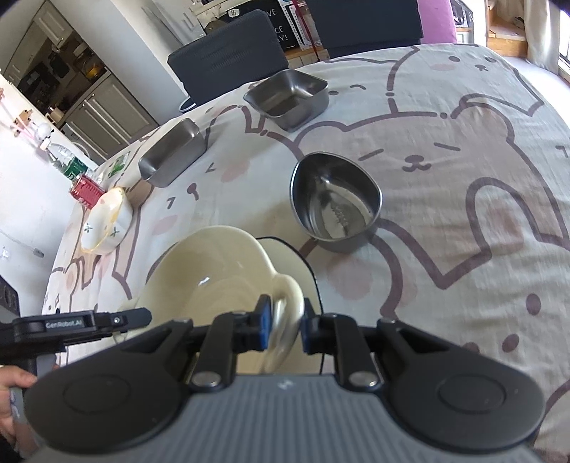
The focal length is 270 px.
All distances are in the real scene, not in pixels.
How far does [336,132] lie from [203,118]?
323 mm

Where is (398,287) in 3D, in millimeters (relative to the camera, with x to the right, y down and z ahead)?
(107, 43, 230)

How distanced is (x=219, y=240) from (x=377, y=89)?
36.4cm

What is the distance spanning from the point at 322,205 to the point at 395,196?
0.08 metres

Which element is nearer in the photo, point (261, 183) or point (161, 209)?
point (261, 183)

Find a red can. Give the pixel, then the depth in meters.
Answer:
(86, 191), 0.509 meters

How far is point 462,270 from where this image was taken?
0.688 feet

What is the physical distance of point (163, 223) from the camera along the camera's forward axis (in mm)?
403

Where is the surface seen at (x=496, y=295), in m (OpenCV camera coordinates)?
(0.198, 0.050, 0.184)

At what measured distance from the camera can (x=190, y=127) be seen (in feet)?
1.53

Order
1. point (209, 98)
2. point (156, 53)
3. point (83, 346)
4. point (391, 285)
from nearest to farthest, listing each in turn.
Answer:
point (391, 285), point (83, 346), point (209, 98), point (156, 53)

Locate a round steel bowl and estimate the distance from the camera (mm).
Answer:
(335, 203), 292 mm

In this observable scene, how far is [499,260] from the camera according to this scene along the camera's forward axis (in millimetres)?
196

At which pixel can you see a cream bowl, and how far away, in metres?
[207,271], 0.198 metres

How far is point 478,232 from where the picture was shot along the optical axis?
0.22 metres

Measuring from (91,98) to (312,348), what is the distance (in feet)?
9.30

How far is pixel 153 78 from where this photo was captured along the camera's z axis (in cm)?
170.6

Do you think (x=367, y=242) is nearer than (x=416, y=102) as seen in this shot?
Yes

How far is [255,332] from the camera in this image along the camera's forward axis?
0.297ft

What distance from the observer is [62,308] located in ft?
1.45
